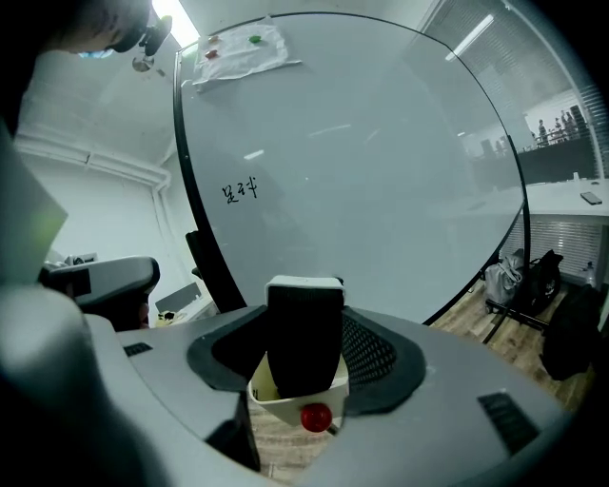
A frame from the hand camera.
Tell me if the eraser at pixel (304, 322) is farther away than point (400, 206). no
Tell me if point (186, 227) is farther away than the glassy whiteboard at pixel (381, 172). yes
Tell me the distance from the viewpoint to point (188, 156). about 16.4 cm
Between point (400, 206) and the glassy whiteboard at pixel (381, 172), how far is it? about 5.8 cm
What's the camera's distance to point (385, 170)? about 18.5 cm
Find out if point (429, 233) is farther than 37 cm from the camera no
